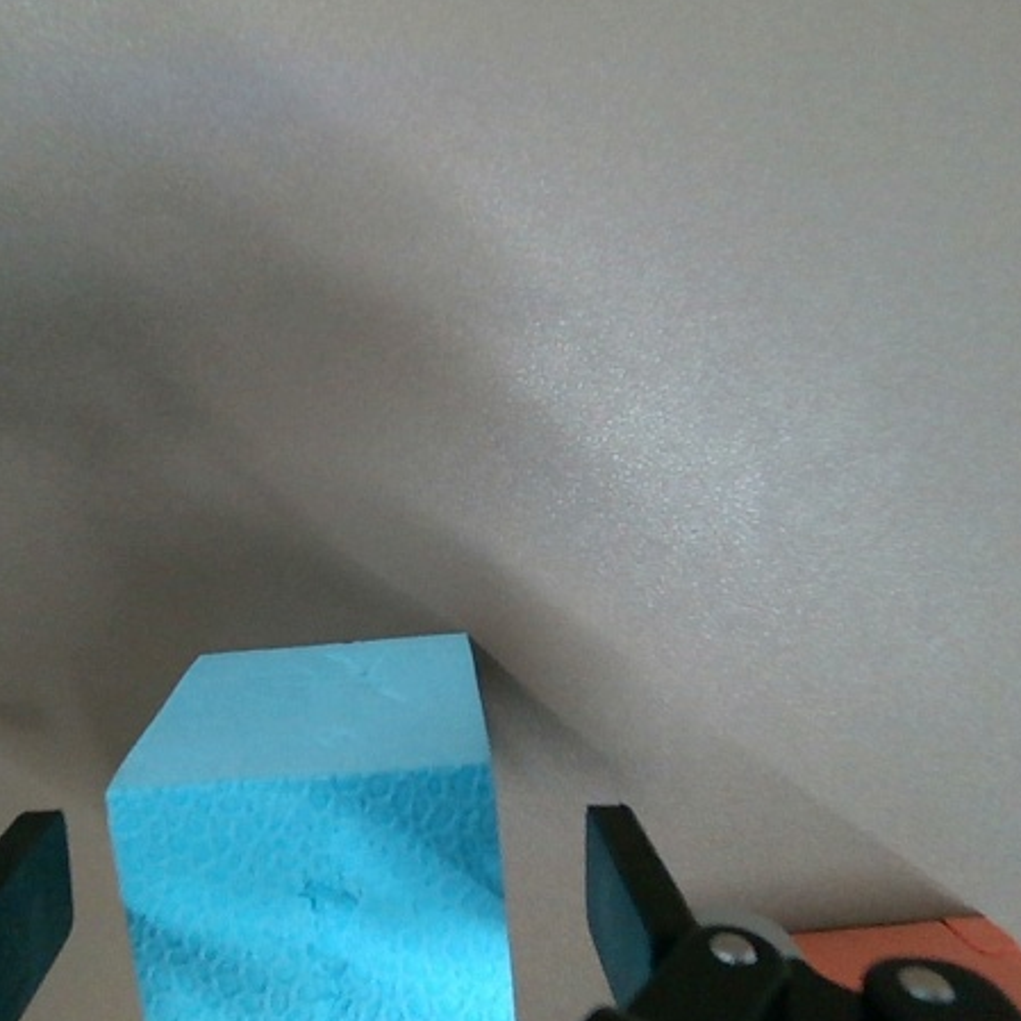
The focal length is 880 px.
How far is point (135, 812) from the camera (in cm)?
13.1
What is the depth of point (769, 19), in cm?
16.4
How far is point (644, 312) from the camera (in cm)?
17.4
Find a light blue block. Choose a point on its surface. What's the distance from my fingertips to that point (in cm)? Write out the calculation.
Where the fingertips would meet: pixel (328, 822), depth ≈ 16.4 cm
Light blue block: pixel (303, 822), depth ≈ 13.0 cm
Ahead = object depth − fingertip depth = 13.0 − 16.4 = -3.4 cm
Right of the fingertips ≈ -0.1 cm
Down from the fingertips ≈ -1.2 cm
Total distance = √(ahead² + right² + down²) = √((-3.4)² + (-0.1)² + (-1.2)²) = 3.6 cm
